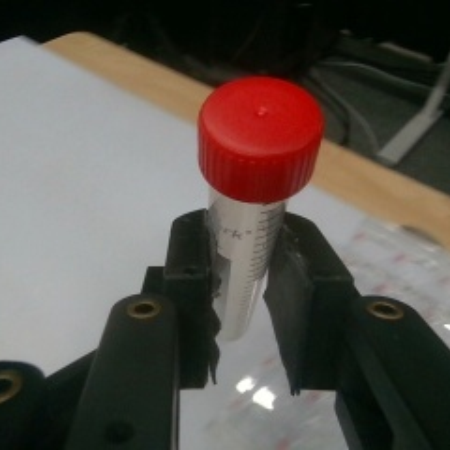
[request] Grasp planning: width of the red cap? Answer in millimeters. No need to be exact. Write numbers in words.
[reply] Seventeen millimetres.
